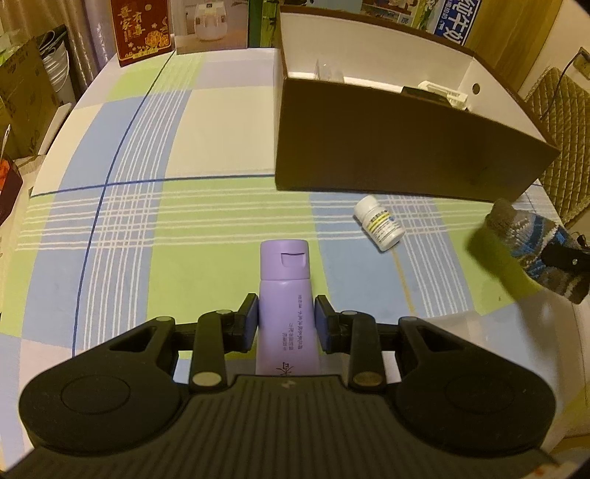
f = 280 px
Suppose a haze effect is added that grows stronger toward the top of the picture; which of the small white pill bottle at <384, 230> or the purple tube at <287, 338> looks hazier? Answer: the small white pill bottle
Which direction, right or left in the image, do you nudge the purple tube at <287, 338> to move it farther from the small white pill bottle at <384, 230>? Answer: left
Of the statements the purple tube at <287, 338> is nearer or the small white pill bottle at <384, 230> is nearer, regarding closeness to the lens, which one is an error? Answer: the small white pill bottle is nearer
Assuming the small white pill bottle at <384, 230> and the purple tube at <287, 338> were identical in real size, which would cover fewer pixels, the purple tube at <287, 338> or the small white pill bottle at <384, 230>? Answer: the small white pill bottle
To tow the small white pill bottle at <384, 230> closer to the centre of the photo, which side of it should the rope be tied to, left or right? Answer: left
